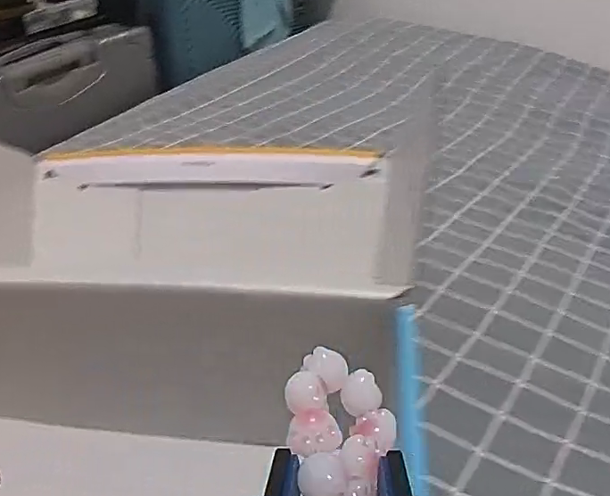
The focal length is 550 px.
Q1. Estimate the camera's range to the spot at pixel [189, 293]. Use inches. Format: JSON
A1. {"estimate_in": 10.3}

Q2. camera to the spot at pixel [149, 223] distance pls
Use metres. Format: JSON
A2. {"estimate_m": 0.496}

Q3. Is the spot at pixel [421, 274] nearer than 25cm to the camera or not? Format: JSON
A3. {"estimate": false}

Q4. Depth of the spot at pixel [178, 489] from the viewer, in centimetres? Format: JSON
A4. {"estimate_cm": 29.5}

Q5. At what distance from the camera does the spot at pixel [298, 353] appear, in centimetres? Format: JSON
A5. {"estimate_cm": 27.5}

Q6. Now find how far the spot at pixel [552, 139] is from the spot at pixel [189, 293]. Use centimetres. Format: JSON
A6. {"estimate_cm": 71.8}

